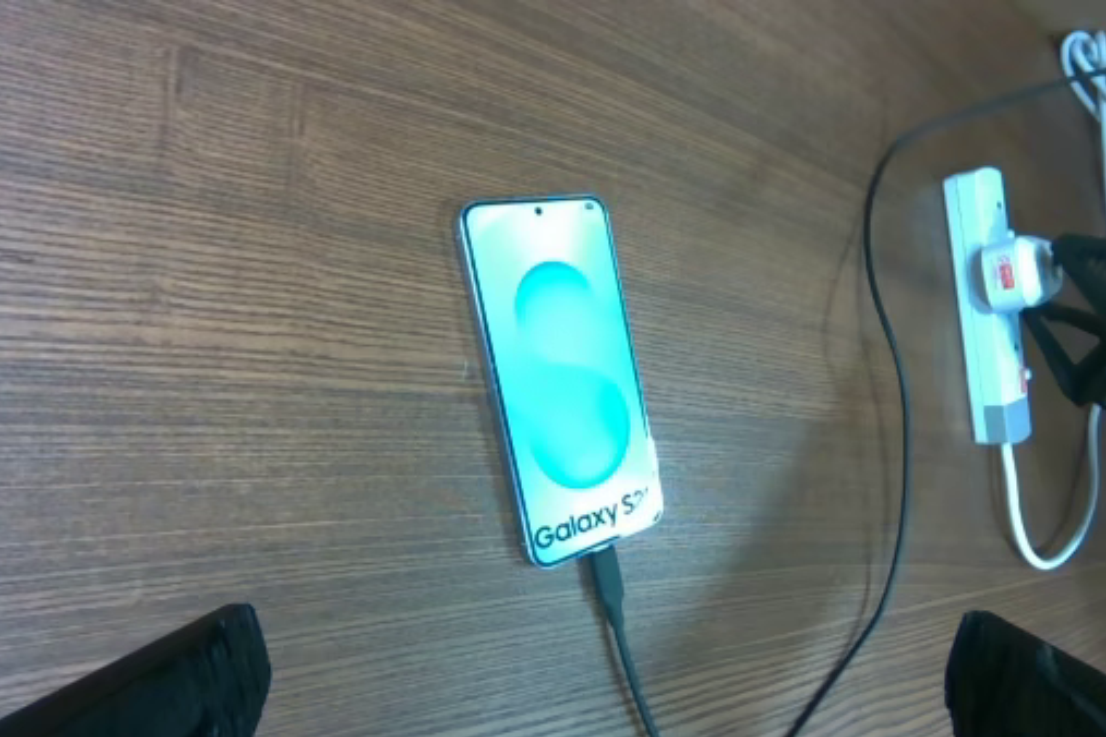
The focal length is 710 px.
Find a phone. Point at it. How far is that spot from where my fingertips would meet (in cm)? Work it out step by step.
Where the fingertips would meet: pixel (612, 644), depth ≈ 9.5 cm
Phone: pixel (537, 240), depth ≈ 28.3 cm
Forward = object depth − fingertip depth = 28.3 − 9.5 = 18.8 cm
Right of the fingertips ≈ -3.2 cm
Down from the fingertips ≈ -9.5 cm
Straight-line distance = √(forward² + right² + down²) = √(18.8² + (-3.2)² + (-9.5)²) = 21.3 cm
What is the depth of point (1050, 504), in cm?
61.5
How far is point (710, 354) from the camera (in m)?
0.35
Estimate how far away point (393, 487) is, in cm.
25.1
